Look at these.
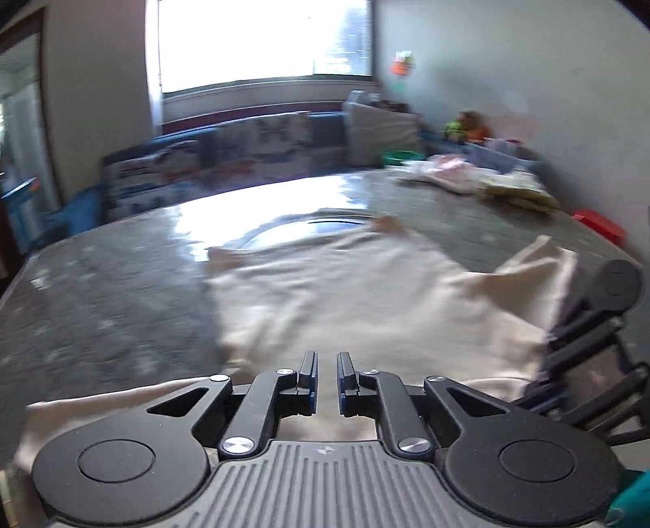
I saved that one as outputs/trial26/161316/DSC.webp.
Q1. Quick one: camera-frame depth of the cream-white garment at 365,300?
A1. 30.9 cm

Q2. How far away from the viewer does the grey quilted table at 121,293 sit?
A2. 32.3 cm

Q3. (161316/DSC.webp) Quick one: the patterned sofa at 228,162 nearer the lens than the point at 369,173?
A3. nope

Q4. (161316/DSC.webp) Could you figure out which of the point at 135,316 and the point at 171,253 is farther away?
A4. the point at 171,253

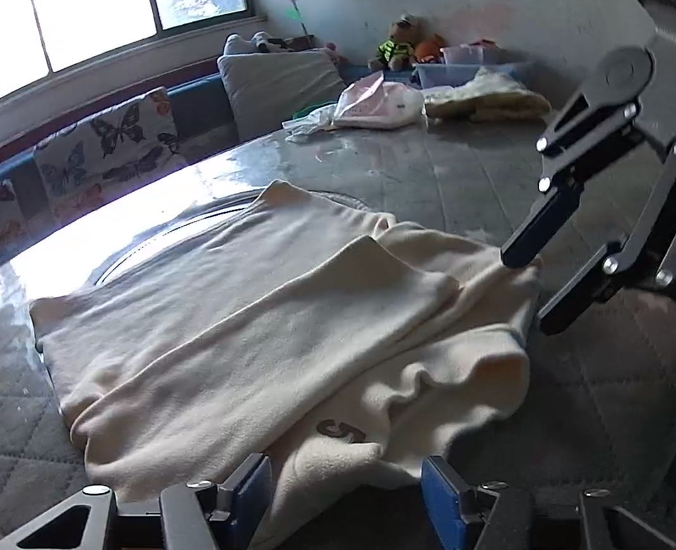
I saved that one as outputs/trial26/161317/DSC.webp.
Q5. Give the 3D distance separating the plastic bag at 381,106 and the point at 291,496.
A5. 59.2 cm

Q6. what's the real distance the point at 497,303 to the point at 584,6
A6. 179.5 cm

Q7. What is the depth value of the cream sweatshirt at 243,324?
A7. 25.7 cm

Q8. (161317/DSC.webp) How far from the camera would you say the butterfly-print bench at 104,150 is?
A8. 168.6 cm

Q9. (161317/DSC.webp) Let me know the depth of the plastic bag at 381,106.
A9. 64.6 cm

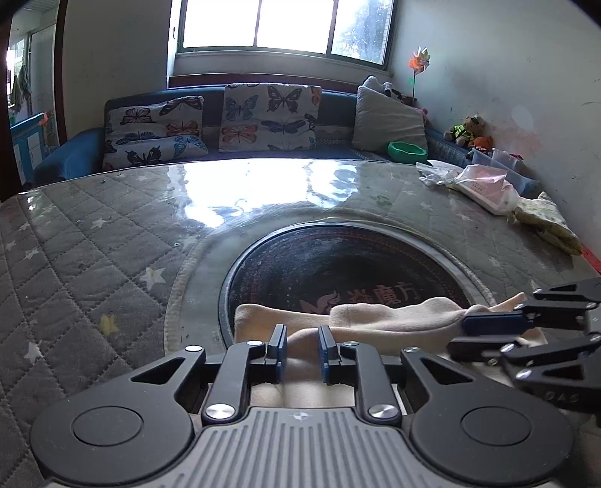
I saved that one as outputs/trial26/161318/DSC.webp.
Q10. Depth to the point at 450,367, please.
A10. 7.7 cm

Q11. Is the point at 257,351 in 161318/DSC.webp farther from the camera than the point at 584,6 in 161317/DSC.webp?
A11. nope

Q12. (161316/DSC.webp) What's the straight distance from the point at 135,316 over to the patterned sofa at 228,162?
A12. 162.6 cm

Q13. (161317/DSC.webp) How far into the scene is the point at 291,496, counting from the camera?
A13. 15.8 cm

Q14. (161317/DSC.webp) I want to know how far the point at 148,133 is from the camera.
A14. 179.1 cm

